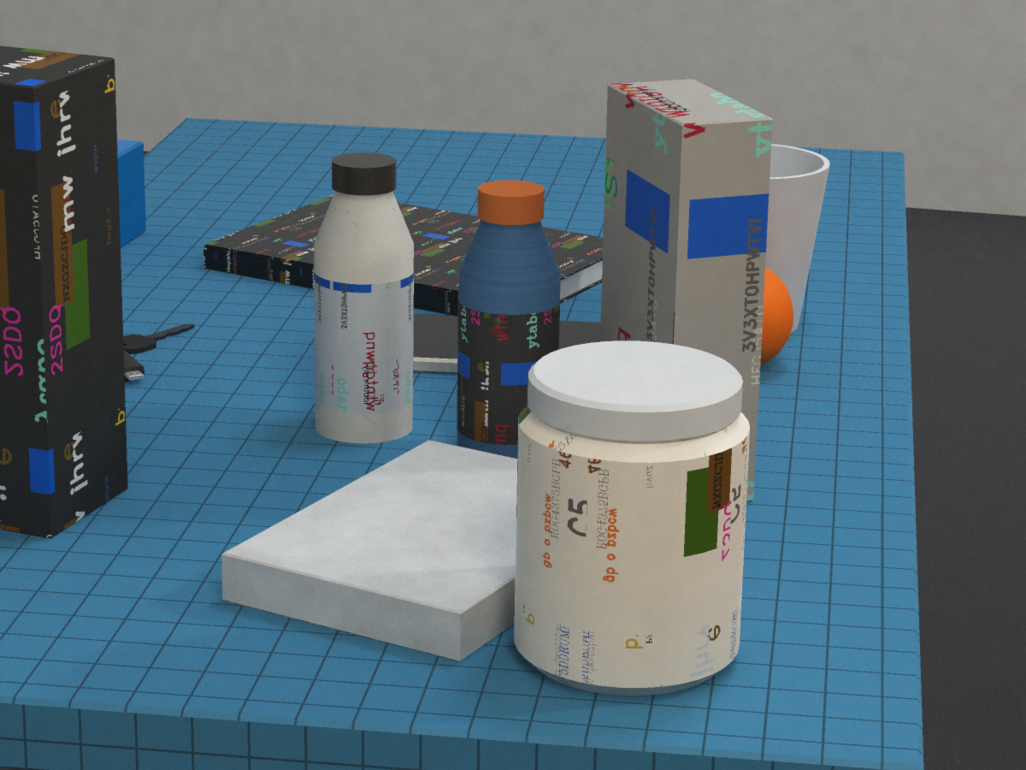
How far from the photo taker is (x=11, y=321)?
1.102 m

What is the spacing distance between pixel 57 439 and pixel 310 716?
0.216 meters

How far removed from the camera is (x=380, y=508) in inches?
43.72

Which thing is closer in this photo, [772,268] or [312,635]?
[312,635]

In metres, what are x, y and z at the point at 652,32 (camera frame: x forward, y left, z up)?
(4.207, -0.222, 0.561)

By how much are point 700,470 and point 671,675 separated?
0.265ft

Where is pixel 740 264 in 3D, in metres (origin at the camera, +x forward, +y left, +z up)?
(1.145, -0.099, 0.052)

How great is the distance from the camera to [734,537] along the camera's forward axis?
98.9 cm

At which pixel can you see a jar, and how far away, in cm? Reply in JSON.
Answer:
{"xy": [630, 517], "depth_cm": 96.2}

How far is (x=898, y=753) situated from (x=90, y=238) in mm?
411

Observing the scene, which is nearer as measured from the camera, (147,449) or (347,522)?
(347,522)

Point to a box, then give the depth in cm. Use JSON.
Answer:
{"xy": [395, 554], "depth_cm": 106.3}

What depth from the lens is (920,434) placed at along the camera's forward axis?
318.7 centimetres

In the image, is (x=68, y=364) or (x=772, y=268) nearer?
(x=68, y=364)

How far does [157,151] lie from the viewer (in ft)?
5.860

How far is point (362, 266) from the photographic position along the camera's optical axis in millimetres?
1220

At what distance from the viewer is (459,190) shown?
170.0 cm

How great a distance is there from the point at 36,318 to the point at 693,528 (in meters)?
0.304

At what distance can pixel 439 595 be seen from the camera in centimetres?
102.4
